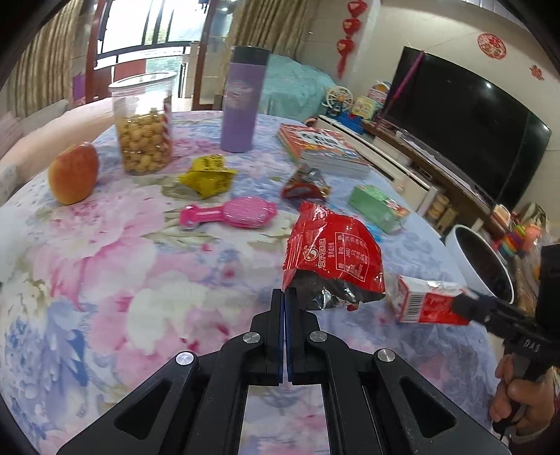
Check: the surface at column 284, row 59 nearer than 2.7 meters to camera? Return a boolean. True
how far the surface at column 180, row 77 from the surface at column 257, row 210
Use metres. 3.652 meters.
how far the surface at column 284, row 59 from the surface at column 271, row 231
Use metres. 2.373 meters.
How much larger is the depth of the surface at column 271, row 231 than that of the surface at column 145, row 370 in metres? 0.125 meters.
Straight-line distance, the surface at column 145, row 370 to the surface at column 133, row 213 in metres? 0.180 meters.
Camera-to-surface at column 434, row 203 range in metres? 1.161 meters.
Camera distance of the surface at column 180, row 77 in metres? 2.426 meters.
